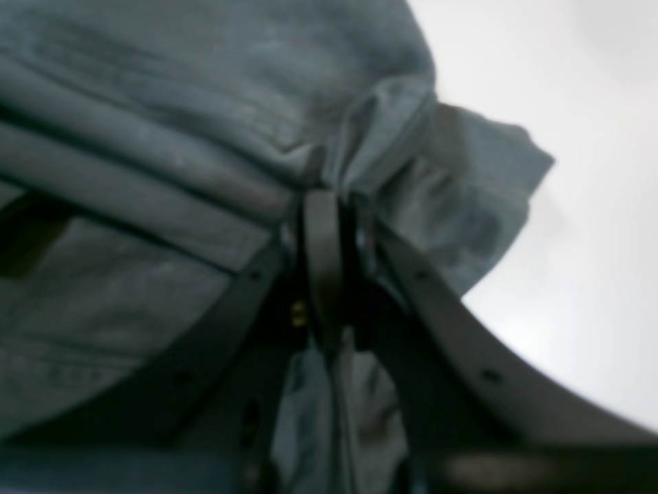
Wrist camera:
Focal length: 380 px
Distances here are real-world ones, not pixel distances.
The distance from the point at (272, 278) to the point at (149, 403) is 1.5 inches.
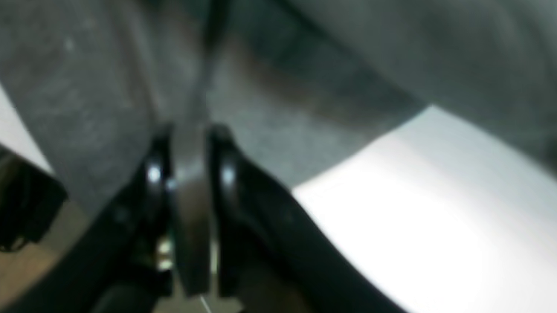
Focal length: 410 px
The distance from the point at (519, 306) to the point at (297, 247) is 4.9 inches.
